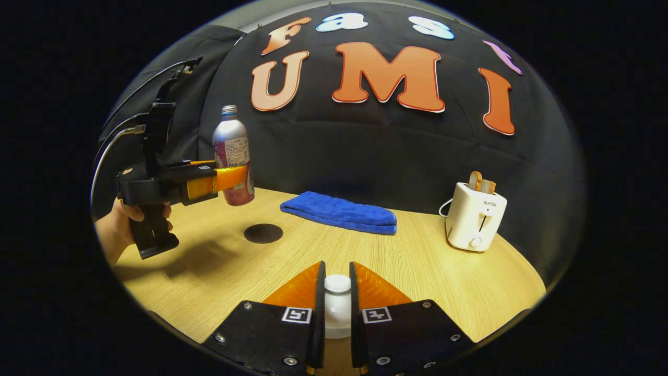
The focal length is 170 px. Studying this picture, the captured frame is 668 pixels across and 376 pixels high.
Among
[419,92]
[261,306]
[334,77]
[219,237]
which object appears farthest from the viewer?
[334,77]

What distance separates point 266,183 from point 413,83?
2.466 feet

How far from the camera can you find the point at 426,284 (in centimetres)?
22.1

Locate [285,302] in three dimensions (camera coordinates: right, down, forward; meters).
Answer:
(-0.031, 0.079, 0.081)

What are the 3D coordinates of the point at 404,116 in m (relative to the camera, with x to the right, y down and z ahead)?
(0.222, -0.275, 0.445)

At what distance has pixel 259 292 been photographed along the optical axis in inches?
7.46

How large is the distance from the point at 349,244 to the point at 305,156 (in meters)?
0.407

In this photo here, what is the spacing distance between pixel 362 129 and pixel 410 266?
472 mm

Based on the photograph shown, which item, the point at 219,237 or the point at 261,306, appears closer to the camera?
the point at 261,306

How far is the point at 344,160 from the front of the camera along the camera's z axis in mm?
585

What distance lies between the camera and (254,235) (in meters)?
0.351

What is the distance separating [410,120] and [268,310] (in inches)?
22.62

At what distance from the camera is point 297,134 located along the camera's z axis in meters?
0.585

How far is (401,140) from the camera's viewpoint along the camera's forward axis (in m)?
0.484

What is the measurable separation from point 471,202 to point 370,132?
38.9 centimetres

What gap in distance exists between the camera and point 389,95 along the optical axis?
43.0 cm

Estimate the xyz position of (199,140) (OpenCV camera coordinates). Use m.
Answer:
(-0.740, -0.321, 0.643)

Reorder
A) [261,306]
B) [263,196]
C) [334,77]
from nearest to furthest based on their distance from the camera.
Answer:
[261,306] < [334,77] < [263,196]

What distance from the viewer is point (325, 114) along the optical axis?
528mm

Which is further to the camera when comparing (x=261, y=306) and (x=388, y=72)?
(x=388, y=72)

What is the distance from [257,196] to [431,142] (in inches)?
27.28

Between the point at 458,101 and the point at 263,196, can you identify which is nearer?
the point at 458,101

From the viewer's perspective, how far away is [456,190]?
1.350ft
